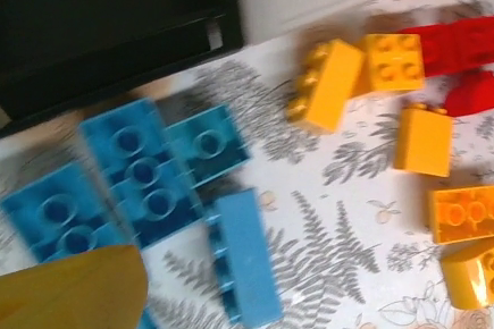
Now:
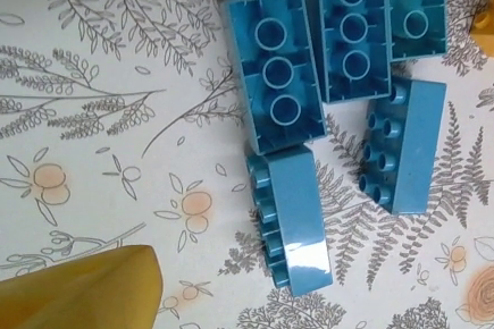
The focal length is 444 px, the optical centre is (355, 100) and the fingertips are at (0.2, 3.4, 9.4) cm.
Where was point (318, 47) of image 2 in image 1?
[111, 204]
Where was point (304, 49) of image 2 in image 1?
[102, 209]
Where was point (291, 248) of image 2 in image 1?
out of view
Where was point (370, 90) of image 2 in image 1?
[184, 220]
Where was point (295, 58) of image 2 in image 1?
[96, 221]
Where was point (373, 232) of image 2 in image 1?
out of view
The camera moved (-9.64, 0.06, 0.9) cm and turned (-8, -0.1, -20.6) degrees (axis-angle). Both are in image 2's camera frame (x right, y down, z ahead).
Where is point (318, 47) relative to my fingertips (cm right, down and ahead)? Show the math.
Match in image 1: (111, 204)
Lens distortion: small
With the camera's turn undone = (111, 204) rotated by (8, 0.1, 20.6) degrees = (104, 51)
Parallax in x = 104 − 318 = -214 px
Pixels from centre = 104 − 355 = -251 px
Depth = (focal length × move right − pixels from centre × move ahead) / parallax = (444 × (-9.64) − (-251) × 0.9) / (-214) = (-4280.16 − (-225.9)) / (-214) = -4054.26 / (-214) = 18.9 cm
Right of the camera = (x − centre x) × depth / focal length = (318 − 355) × 18.9 / 444 = -1.6 cm
Down from the camera = (y − centre y) × depth / focal length = (47 − 100) × 18.9 / 444 = -2.3 cm
Offset = (right, down, depth) − fingertips = (-1.6, -2.3, 18.9) − (0.2, 3.4, 9.4) = (-1.8, -5.7, 9.5) cm
Would the fingertips close on that exact spot? no
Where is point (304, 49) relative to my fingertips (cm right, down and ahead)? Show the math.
Match in image 1: (102, 209)
Lens distortion: small
With the camera's turn undone = (102, 209) rotated by (8, 0.1, 20.6) degrees = (94, 52)
Parallax in x = 94 − 304 = -210 px
Pixels from centre = 94 − 355 = -261 px
Depth = (focal length × move right − pixels from centre × move ahead) / parallax = (444 × (-9.64) − (-261) × 0.9) / (-210) = (-4280.16 − (-234.9)) / (-210) = -4045.26 / (-210) = 19.3 cm
Right of the camera = (x − centre x) × depth / focal length = (304 − 355) × 19.3 / 444 = -2.2 cm
Down from the camera = (y − centre y) × depth / focal length = (49 − 100) × 19.3 / 444 = -2.2 cm
Offset = (right, down, depth) − fingertips = (-2.2, -2.2, 19.3) − (0.2, 3.4, 9.4) = (-2.4, -5.6, 9.9) cm
Would the fingertips close on that exact spot? no
